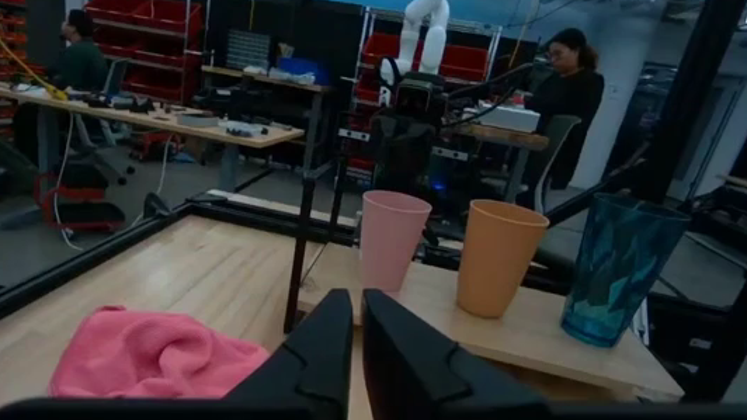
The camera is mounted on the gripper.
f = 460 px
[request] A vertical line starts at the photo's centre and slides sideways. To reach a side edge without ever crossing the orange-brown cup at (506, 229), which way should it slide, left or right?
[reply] Left.
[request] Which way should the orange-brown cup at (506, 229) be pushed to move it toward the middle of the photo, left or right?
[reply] Left.
